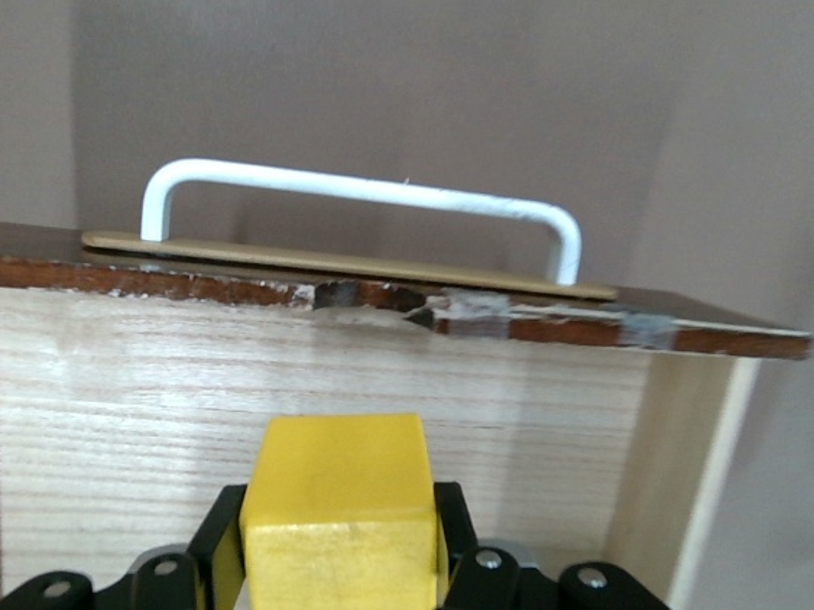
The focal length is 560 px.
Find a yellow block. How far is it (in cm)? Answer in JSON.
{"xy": [337, 519], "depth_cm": 13.8}
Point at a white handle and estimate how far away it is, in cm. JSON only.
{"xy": [177, 172], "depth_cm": 19.4}
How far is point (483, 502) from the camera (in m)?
0.28
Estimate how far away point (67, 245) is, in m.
0.19
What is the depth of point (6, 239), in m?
0.19
